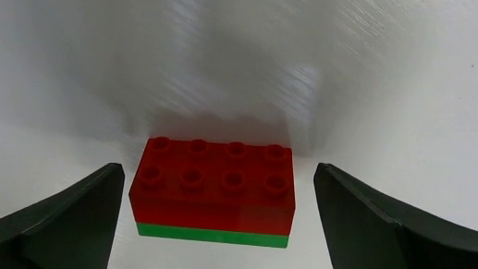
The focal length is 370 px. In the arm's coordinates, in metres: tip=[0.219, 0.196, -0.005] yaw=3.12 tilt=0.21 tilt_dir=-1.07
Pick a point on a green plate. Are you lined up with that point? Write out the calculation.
Green plate: pixel (214, 237)
Going straight down, the gripper lands at: (218, 168)
Offset right in the picture ≈ -0.001 m
Offset up in the picture ≈ -0.020 m
Picture right, in the arm's axes = (cos(yaw), sin(yaw)) = (cos(3.12), sin(3.12)) = (-1.000, 0.022)
Picture up, in the arm's axes = (-sin(yaw), cos(yaw)) = (-0.022, -1.000)
Move = offset right * picture right + offset up * picture up = -0.001 * (-1.000, 0.022) + (-0.020) * (-0.022, -1.000) = (0.001, 0.020) m
Goal = tip + move = (0.219, 0.196) + (0.001, 0.020) = (0.220, 0.216) m
Distance to move = sqrt(0.001^2 + 0.020^2) = 0.02002 m
Lined up (within 0.02 m)? 0.02002 >= 0.02, so no
